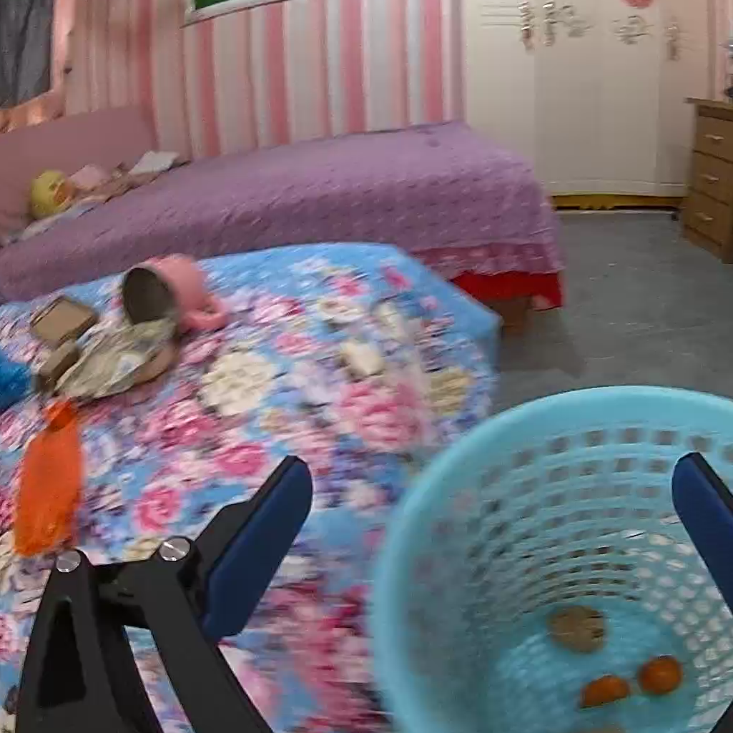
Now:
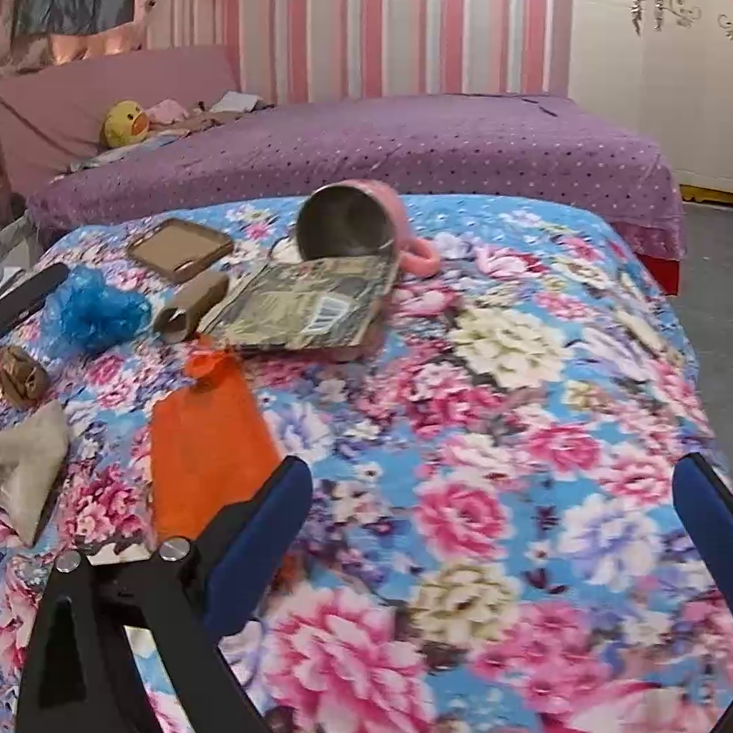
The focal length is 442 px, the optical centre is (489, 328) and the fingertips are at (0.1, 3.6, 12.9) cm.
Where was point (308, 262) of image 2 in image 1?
[128, 328]
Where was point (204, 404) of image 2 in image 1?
[54, 440]
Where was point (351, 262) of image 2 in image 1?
[153, 325]
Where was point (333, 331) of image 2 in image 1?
[118, 382]
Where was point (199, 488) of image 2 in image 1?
[42, 495]
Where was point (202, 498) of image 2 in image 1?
[42, 501]
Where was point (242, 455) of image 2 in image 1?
[67, 472]
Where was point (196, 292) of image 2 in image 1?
[56, 360]
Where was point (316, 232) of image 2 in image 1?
[140, 303]
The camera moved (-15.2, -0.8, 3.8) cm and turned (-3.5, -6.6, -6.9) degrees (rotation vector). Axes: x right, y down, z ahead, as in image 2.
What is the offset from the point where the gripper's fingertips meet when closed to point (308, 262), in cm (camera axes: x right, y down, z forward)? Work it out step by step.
Match in image 1: (128, 328)
Lens distortion: too large to triangulate
Depth by eye ≈ 28.4 cm
Right of the camera ≈ -12.4 cm
Down from the camera ≈ -4.5 cm
From the fingertips = (right, down, depth) − fingertips = (-12.4, -4.5, 28.4) − (0.1, 3.6, 12.9) = (-12.5, -8.1, 15.5) cm
Is that point where the fingertips would close? no
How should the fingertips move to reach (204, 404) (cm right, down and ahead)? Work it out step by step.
Match in image 1: (54, 440)
Lens distortion: too large to triangulate
Depth by eye ≈ 19.3 cm
Right of the camera ≈ -14.8 cm
Down from the camera ≈ 4.0 cm
From the fingertips = (right, down, depth) − fingertips = (-14.8, 4.0, 19.3) − (0.1, 3.6, 12.9) = (-14.9, 0.4, 6.4) cm
Is that point where the fingertips would close? no
